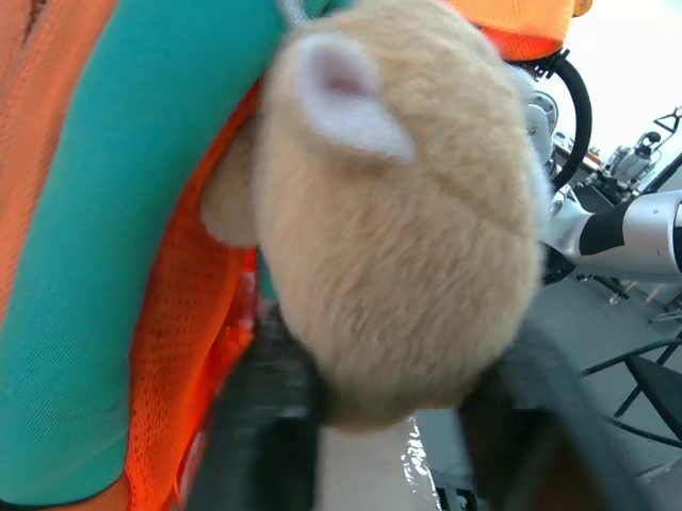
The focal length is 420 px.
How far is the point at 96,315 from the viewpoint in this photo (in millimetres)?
79

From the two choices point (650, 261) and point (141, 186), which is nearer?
point (141, 186)

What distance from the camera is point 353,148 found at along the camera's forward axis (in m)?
0.06

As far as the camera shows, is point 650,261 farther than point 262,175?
Yes

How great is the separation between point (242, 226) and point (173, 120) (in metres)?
0.03

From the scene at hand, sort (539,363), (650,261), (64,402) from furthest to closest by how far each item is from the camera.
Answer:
1. (650,261)
2. (64,402)
3. (539,363)

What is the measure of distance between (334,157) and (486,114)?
24 mm

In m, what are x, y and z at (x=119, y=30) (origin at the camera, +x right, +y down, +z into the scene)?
(-0.035, -0.036, 0.066)

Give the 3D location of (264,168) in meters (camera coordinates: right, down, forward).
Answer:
(-0.012, -0.014, 0.064)

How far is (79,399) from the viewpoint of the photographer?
0.09 meters

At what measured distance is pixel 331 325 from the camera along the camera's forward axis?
0.203 ft

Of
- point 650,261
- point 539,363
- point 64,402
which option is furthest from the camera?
point 650,261

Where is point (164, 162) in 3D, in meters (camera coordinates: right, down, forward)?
(-0.031, -0.017, 0.073)

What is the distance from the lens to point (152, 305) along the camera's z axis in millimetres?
93

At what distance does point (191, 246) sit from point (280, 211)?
0.123ft

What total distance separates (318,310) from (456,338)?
0.02 m

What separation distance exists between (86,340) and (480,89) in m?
0.08

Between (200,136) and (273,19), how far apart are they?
0.078 feet

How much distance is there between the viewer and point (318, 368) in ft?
0.21

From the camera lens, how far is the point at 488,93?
0.06 m

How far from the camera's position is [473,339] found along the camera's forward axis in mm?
62

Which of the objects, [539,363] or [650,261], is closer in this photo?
[539,363]

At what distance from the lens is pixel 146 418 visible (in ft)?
0.35
